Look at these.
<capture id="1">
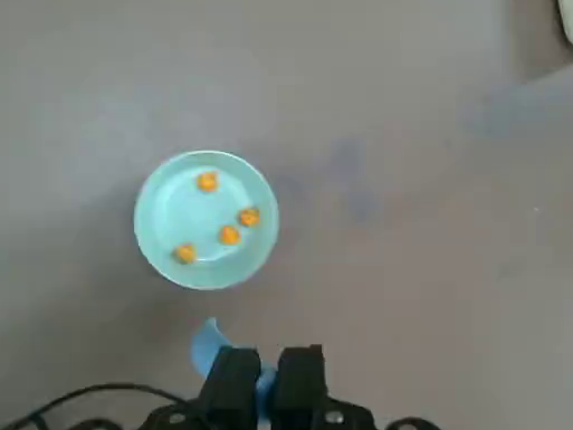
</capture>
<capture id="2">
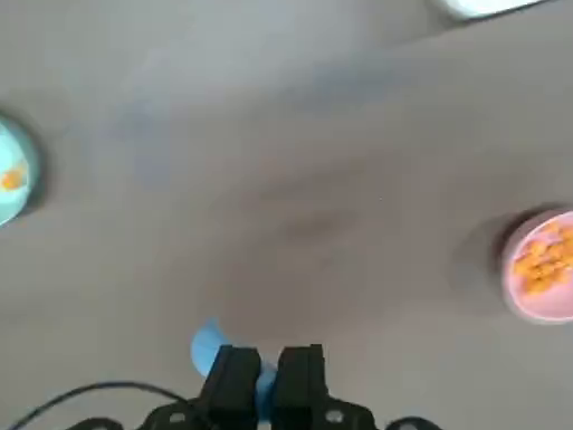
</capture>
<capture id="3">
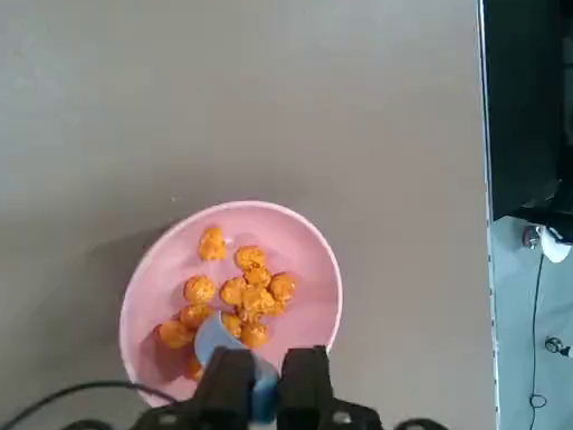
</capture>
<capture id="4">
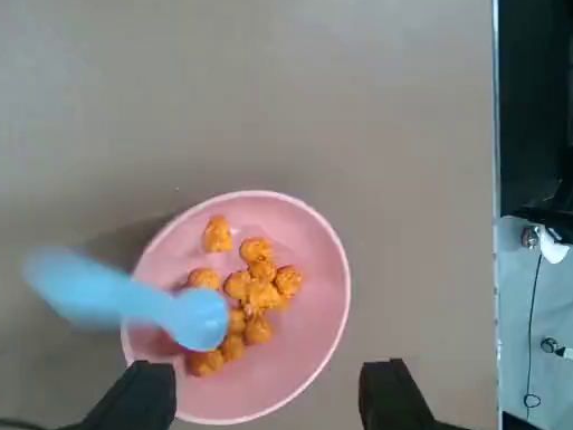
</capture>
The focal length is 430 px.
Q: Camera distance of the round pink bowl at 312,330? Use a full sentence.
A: Relative to the camera, the round pink bowl at 312,330 sits at a depth of 28.2 centimetres.
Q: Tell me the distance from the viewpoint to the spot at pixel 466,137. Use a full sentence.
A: From the viewpoint of this photo, the spot at pixel 466,137 is 39.2 centimetres away.
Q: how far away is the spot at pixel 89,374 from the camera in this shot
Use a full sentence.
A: The depth of the spot at pixel 89,374 is 25.6 centimetres.
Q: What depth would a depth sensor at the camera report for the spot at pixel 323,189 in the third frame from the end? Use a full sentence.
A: From the look of it, the spot at pixel 323,189 in the third frame from the end is 47.4 centimetres from the camera.
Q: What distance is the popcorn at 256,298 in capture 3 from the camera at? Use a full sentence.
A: The popcorn at 256,298 in capture 3 has a depth from the camera of 28.0 centimetres.
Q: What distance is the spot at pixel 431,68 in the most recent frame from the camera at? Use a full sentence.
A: The distance from the camera to the spot at pixel 431,68 in the most recent frame is 35.8 centimetres.
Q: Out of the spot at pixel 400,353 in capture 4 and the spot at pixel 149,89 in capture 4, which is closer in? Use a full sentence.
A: From the camera's viewpoint, the closer of the spot at pixel 400,353 in capture 4 and the spot at pixel 149,89 in capture 4 is the spot at pixel 149,89 in capture 4.
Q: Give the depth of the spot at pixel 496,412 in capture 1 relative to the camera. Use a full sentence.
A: In camera coordinates, the spot at pixel 496,412 in capture 1 has a depth of 55.0 centimetres.
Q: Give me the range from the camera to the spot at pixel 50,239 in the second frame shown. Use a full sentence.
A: The estimated depth of the spot at pixel 50,239 in the second frame shown from the camera is 47.9 centimetres.
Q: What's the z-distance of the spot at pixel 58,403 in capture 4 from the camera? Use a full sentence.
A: The camera sees the spot at pixel 58,403 in capture 4 at a depth of 24.9 centimetres.
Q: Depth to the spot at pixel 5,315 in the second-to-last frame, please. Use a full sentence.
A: The depth of the spot at pixel 5,315 in the second-to-last frame is 23.7 centimetres.
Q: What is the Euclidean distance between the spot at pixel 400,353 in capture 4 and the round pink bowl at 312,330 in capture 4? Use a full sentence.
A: The distance separating the spot at pixel 400,353 in capture 4 and the round pink bowl at 312,330 in capture 4 is roughly 15.1 centimetres.
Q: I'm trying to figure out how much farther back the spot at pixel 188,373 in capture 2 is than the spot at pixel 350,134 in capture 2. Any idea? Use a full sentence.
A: Depth-wise, the spot at pixel 188,373 in capture 2 exceeds the spot at pixel 350,134 in capture 2 by 9.5 centimetres.
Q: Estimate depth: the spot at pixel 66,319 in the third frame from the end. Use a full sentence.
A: The camera sees the spot at pixel 66,319 in the third frame from the end at a depth of 51.3 centimetres.
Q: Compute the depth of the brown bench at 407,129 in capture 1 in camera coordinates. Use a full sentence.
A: The distance between the lens and the brown bench at 407,129 in capture 1 is 46.8 centimetres.
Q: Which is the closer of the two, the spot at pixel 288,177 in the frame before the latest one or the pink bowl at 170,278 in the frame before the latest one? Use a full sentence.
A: Of the two, the spot at pixel 288,177 in the frame before the latest one and the pink bowl at 170,278 in the frame before the latest one, the one nearest the camera is the pink bowl at 170,278 in the frame before the latest one.
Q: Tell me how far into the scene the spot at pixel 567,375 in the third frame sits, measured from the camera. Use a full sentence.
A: Seen from the camera, the spot at pixel 567,375 in the third frame lies at a depth of 199.9 centimetres.
